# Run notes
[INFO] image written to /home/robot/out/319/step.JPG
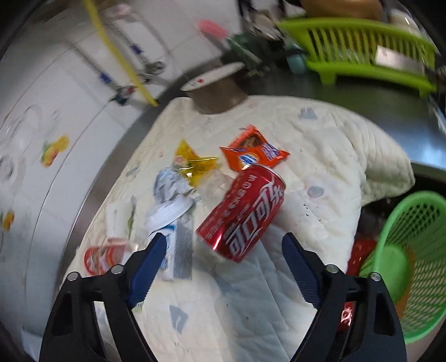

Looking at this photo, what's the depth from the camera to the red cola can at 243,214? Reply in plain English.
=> Its depth is about 16.8 cm.
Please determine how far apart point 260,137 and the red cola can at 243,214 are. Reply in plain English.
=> Straight line: 15.3 cm.
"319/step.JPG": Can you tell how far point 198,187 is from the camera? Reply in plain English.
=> Point 198,187 sits about 25.2 cm away.
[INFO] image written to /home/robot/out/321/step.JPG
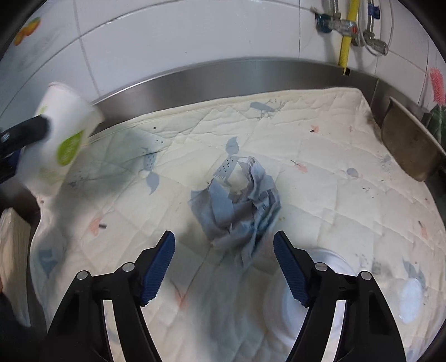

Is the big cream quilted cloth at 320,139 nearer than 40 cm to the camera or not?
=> yes
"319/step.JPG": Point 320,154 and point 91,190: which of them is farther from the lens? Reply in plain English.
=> Farther: point 91,190
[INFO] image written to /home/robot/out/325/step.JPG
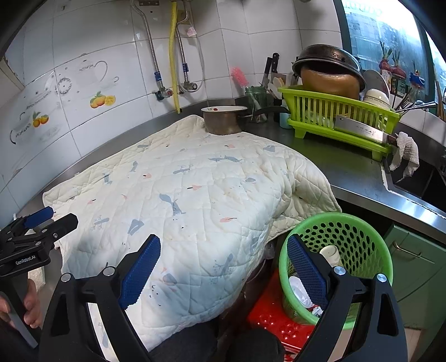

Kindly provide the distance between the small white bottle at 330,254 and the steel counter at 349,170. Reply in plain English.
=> My estimate is 22.8 cm.
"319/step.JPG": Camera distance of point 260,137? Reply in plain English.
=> That's 26.6 cm.
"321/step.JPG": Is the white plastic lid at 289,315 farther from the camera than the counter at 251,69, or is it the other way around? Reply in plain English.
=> The counter, it's more distant.
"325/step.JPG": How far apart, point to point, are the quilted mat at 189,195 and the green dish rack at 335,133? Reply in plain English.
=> Around 47.0 cm.
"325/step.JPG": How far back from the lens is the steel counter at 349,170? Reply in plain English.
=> Roughly 36.8 cm.
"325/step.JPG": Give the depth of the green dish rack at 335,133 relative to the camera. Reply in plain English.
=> It's 43.2 cm away.
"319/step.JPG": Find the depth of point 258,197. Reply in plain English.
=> I'd estimate 17.1 cm.
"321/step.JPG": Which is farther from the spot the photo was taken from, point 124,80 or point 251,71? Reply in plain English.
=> Point 251,71, I'd say.
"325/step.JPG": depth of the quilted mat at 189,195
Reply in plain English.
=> Looks like 36.5 cm.
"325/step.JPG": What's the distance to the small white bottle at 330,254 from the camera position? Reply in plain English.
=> Close to 35.6 cm.
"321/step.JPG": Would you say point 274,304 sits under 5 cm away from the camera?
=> no
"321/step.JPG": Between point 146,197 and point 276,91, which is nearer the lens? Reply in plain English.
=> Closer: point 146,197
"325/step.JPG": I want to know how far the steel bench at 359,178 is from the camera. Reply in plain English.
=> That's 33.6 cm.
